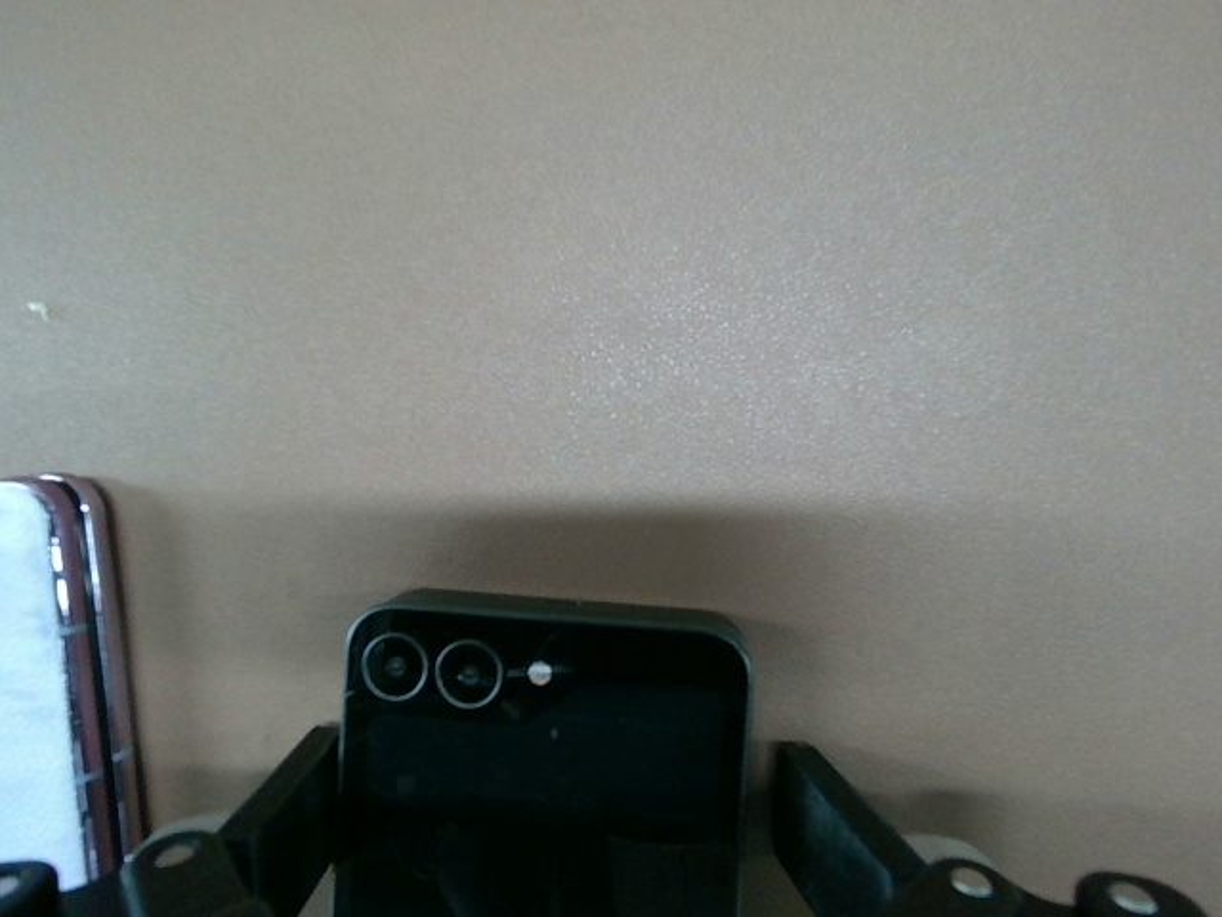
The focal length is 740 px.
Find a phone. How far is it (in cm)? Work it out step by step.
Position in the image: (545, 749)
Opposite edges: (340, 751), (744, 767)
Apparent span = √((744 - 340)² + (767 - 751)²) = 404 px
Actual span ≈ 6.9 cm
Distance = focal length × actual span / apparent span = 740 × 6.9 / 404 = 12.6 cm
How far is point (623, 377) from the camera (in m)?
0.139
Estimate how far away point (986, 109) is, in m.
0.132
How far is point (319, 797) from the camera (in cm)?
13.6
